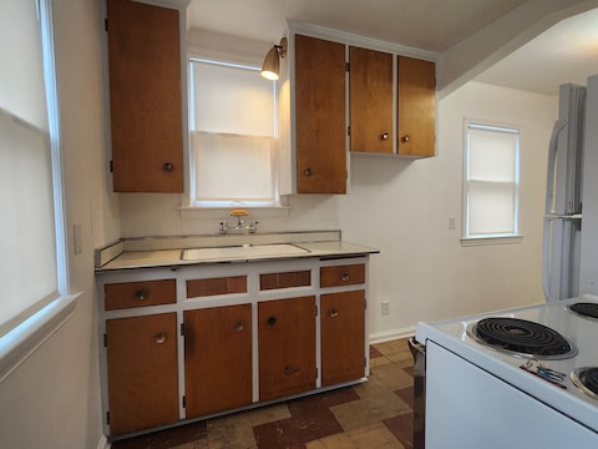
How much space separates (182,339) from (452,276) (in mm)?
2498

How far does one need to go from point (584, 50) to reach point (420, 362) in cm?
297

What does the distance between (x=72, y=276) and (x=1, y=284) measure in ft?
1.45

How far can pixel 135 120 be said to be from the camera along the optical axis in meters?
1.92

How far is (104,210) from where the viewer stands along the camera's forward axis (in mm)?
1845

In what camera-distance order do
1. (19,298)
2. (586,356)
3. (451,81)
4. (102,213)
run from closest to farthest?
(586,356) → (19,298) → (102,213) → (451,81)

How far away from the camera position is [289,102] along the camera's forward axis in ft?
7.20

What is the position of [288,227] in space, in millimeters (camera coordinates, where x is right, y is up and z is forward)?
(-69, -24, 2548)

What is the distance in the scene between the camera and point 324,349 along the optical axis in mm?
2030

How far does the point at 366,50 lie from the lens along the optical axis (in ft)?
7.60

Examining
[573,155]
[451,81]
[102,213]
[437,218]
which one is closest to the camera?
[573,155]

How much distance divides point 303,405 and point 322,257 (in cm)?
91

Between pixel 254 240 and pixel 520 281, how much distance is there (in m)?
2.93

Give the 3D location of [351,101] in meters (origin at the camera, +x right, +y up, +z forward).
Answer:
(0.40, 0.90, 2.30)

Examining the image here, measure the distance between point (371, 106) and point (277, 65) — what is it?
2.43 feet

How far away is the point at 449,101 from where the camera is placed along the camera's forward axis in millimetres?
2918

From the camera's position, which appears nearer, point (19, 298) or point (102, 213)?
point (19, 298)

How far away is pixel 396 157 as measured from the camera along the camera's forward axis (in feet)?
9.10

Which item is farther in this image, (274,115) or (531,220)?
(531,220)

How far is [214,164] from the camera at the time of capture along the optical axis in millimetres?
2429

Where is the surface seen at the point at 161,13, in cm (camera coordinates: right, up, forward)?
(-78, 123, 194)

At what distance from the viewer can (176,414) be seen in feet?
5.86

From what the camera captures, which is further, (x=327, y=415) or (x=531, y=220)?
(x=531, y=220)
